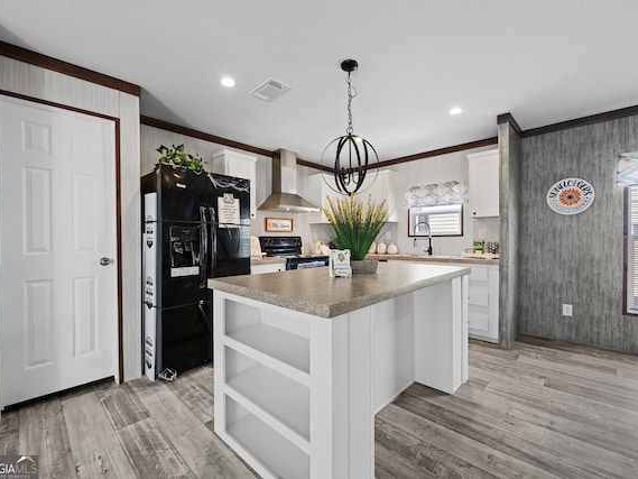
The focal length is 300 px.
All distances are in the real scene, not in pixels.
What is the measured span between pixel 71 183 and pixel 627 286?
5.07m

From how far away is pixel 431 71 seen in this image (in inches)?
89.0

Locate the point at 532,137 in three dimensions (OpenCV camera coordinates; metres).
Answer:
(2.56, -1.23, 3.53)

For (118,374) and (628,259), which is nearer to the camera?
(118,374)

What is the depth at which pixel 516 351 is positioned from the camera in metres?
3.02

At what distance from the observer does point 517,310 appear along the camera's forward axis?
3568mm

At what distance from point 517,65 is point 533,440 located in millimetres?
2489

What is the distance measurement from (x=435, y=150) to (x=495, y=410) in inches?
137

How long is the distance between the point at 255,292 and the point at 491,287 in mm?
2952

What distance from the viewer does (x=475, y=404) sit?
2.04 m

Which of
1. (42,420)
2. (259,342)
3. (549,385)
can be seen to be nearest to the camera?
(259,342)

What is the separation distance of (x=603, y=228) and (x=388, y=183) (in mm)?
2582

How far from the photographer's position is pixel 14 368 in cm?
201

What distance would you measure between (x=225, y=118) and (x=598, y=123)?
395 cm

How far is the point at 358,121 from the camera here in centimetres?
328

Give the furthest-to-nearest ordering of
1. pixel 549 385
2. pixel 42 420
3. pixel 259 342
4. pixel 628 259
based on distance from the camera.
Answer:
pixel 628 259
pixel 549 385
pixel 42 420
pixel 259 342

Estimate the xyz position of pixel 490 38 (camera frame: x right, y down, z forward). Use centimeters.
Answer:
(110, -128, 188)

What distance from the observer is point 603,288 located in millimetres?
3075

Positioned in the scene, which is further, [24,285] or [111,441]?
[24,285]

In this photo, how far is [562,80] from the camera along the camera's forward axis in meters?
2.37

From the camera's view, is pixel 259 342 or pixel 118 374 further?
pixel 118 374

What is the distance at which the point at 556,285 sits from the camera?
3.36 m

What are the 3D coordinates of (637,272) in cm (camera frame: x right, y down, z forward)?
(324, 33, 296)
